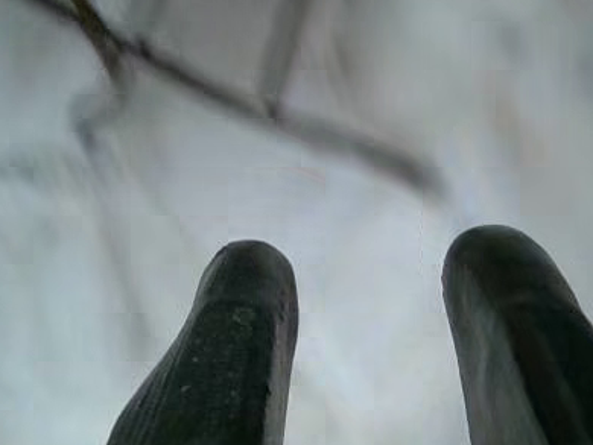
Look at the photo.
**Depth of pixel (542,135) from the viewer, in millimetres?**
806

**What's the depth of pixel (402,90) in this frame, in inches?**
33

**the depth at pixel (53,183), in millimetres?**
1061

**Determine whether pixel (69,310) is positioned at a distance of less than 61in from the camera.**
Yes

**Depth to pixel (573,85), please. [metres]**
0.81

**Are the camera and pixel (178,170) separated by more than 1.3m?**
No

